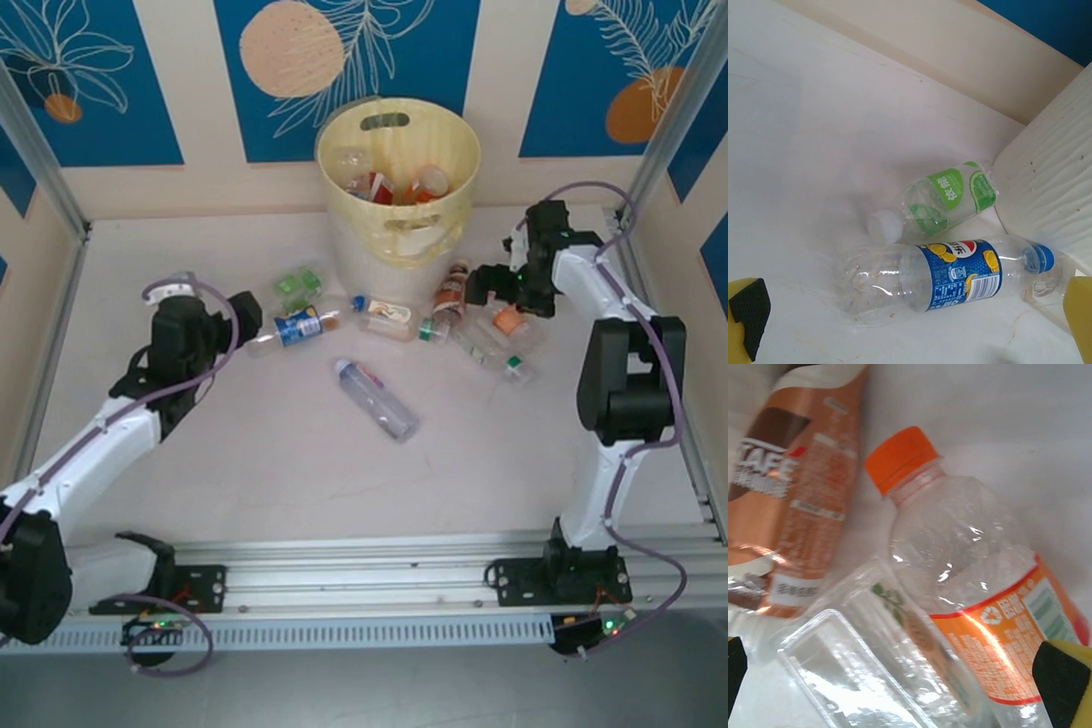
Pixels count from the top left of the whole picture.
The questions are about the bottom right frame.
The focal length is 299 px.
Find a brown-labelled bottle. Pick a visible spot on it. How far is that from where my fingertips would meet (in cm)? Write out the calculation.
Where the fingertips would meet: at (889, 652), depth ≈ 9.4 cm
Brown-labelled bottle: at (796, 492), depth ≈ 12.4 cm
Ahead = object depth - fingertip depth = 12.4 - 9.4 = 3.0 cm
Right of the fingertips ≈ -3.8 cm
Down from the fingertips ≈ -5.6 cm
Total distance = √(ahead² + right² + down²) = √(3.0² + (-3.8)² + (-5.6)²) = 7.4 cm
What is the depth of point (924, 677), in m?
0.175
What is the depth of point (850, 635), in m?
0.187
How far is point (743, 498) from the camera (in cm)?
12.9
